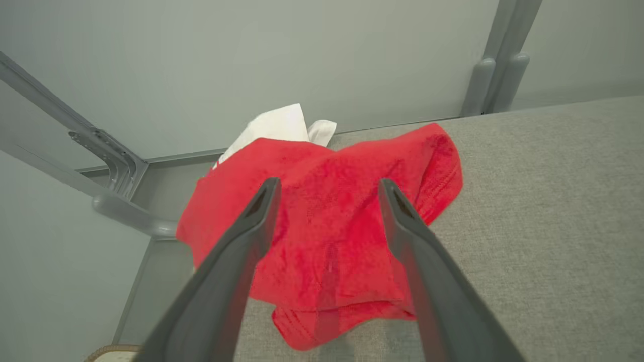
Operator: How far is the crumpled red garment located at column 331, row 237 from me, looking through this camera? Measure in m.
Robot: About 0.177 meters from the camera.
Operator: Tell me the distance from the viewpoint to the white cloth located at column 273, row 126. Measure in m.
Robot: Roughly 0.242 meters.
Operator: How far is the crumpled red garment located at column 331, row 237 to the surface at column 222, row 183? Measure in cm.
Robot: approx 9.2 centimeters
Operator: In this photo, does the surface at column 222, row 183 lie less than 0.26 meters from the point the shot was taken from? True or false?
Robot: True
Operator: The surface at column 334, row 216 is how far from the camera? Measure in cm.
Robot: Approximately 17.7 centimeters.
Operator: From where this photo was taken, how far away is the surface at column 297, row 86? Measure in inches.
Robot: The camera is 21.5 inches from the surface at column 297, row 86.
